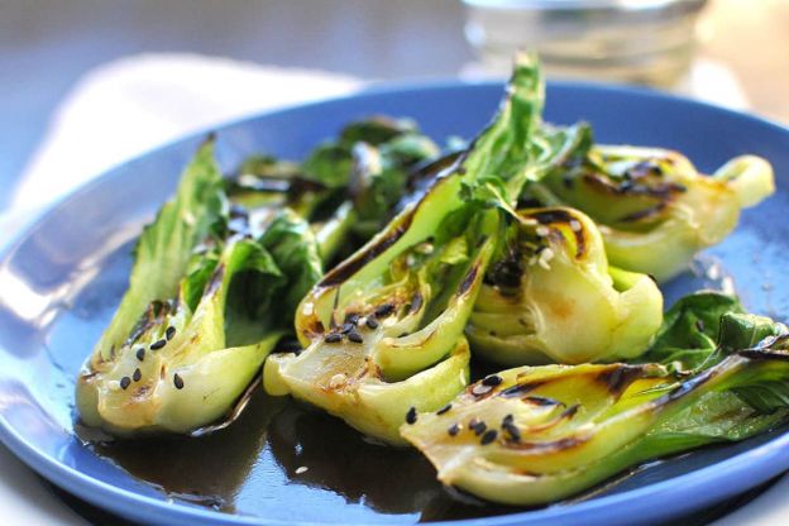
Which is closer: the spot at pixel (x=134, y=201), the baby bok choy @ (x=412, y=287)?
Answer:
The baby bok choy @ (x=412, y=287) is closest.
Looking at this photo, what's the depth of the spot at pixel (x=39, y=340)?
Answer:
That's 48.6 centimetres.
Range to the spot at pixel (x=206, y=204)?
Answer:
About 52.6 centimetres from the camera.
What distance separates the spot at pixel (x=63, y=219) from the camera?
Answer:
Maybe 54.5 centimetres.
